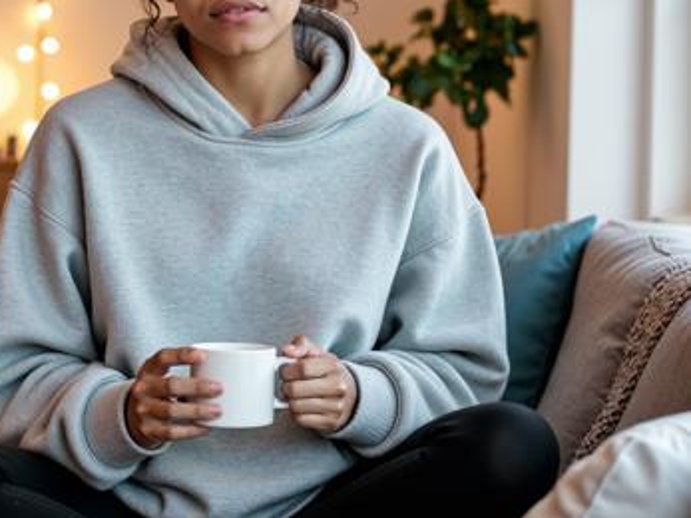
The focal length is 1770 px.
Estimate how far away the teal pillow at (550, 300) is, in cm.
241.2
